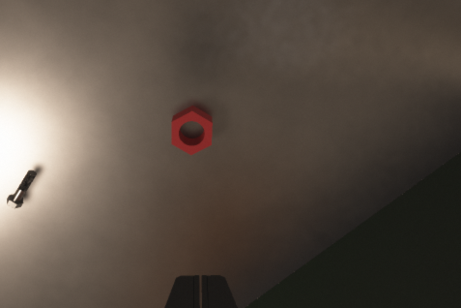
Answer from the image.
the bolt L/R of the fingertips ... left
point <32, 13> position wrt fingertips ... 12.5 centimeters left; 8.2 centimeters up; 19.4 centimeters forward
distance from fingertips to the nut ... 18.5 centimeters
point <407, 148> left/right of gripper ... right
approach-axis distance from the jaw tips to the bolt ... 18.7 centimeters
L/R offset from the gripper to point <257, 287> ... 6.2 centimeters right
Image-frame vertical shift to point the gripper at point <257, 287> ... down
